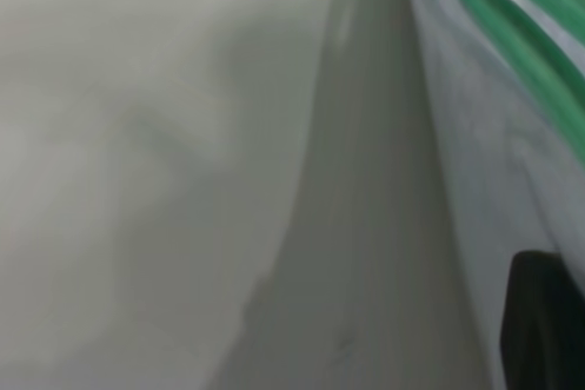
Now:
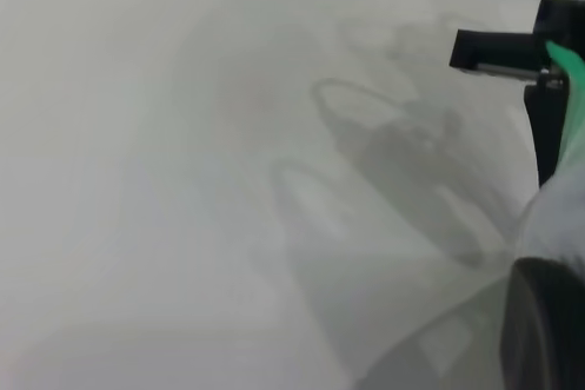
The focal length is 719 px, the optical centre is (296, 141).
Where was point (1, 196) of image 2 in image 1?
out of view
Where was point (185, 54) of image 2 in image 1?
out of view
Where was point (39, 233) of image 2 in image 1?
out of view
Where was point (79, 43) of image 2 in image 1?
out of view
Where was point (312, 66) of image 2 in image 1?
out of view
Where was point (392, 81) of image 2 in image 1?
out of view
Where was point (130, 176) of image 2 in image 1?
out of view
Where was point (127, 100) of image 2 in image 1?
out of view
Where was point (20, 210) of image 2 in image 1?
out of view
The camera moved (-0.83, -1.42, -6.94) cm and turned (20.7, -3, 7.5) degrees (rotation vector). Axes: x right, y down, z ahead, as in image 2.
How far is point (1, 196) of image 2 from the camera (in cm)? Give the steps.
Same point in image 1: out of view, so can't triangulate
Depth ~ 25.4 cm
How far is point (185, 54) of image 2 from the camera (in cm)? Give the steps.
Same point in image 1: out of view, so can't triangulate
Depth ~ 32.3 cm
